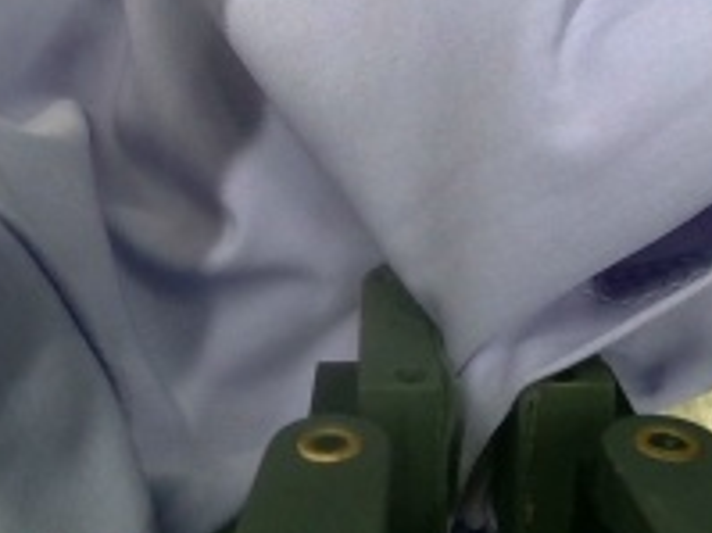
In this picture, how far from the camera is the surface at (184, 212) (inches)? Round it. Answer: It's 5 inches away.
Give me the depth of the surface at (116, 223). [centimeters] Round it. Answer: It's roughly 12 centimeters from the lens.
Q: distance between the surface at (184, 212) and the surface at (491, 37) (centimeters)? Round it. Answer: About 6 centimeters, straight-line.
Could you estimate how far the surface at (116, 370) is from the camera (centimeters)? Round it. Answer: Roughly 10 centimeters.
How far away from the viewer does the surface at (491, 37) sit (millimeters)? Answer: Roughly 78 millimeters from the viewpoint.
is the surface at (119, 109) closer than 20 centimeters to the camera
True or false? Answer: true
